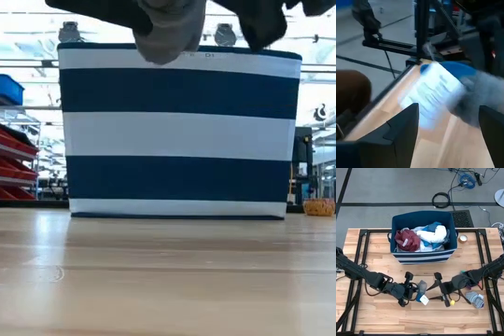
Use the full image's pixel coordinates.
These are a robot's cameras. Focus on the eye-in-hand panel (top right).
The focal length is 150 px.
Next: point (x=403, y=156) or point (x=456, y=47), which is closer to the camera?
point (x=403, y=156)
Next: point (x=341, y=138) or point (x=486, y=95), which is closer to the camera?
point (x=486, y=95)
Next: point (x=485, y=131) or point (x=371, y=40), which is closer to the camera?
point (x=485, y=131)
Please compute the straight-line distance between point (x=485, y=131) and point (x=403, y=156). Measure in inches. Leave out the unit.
2.1
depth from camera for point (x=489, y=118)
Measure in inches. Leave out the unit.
3.3
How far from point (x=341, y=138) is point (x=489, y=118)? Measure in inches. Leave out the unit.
11.7
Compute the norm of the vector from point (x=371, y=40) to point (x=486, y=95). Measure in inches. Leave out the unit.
25.2
